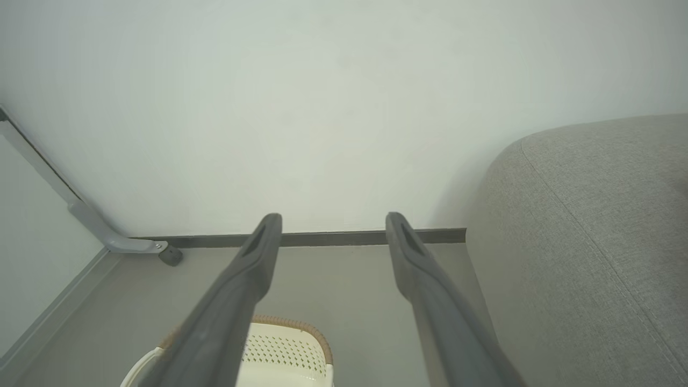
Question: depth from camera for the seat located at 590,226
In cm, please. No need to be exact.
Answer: About 24 centimeters from the camera.

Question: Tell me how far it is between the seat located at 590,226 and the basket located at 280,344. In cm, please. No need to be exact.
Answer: Somewhere around 46 centimeters.

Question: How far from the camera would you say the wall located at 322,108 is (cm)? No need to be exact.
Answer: Estimated at 48 centimeters.

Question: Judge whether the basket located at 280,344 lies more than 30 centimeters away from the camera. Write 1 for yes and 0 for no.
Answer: 1

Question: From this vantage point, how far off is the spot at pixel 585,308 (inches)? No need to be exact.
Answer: Depth: 9 inches.

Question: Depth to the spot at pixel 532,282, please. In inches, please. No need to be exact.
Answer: About 11 inches from the camera.

